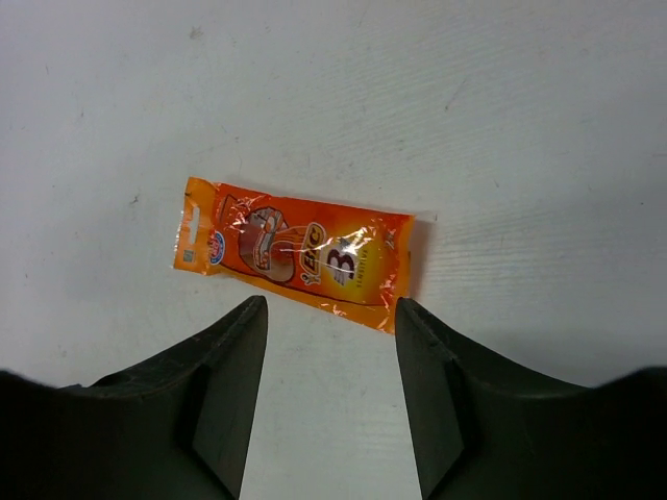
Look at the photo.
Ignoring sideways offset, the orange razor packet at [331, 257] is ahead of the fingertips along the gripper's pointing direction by 7.8 cm.
